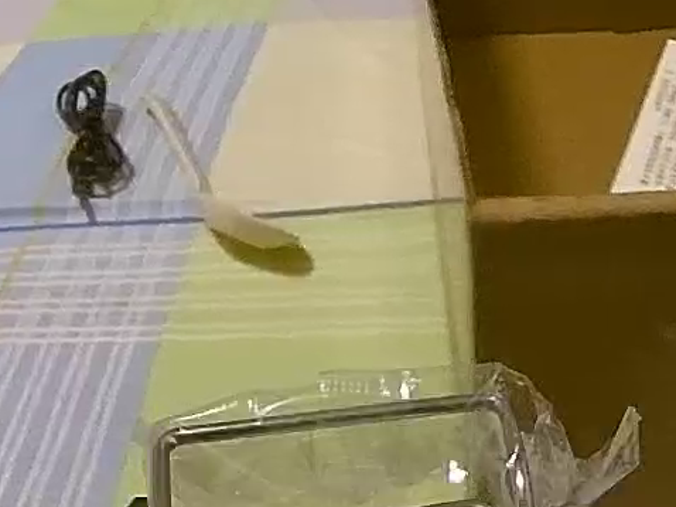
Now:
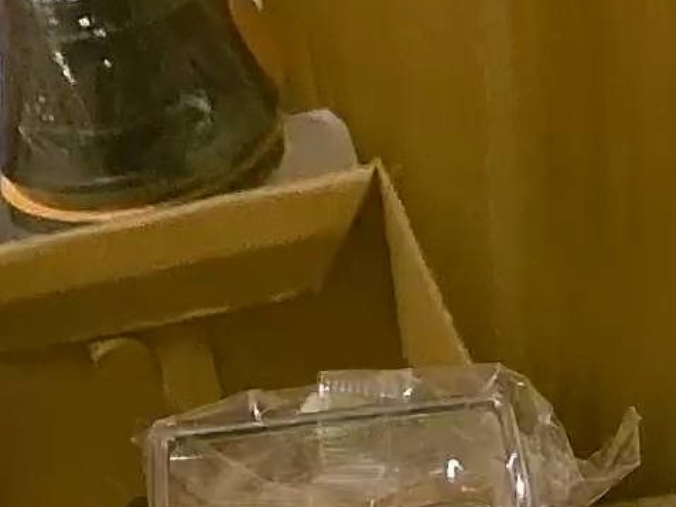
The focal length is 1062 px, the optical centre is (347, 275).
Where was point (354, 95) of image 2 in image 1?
out of view
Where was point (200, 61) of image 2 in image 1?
out of view
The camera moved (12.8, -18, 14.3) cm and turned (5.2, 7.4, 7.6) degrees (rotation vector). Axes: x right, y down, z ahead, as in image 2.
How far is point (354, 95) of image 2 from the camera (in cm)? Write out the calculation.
Same point in image 1: out of view, so can't triangulate
Estimated depth ≈ 65.9 cm
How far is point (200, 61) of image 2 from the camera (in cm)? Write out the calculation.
Same point in image 1: out of view, so can't triangulate
Estimated depth ≈ 41.7 cm
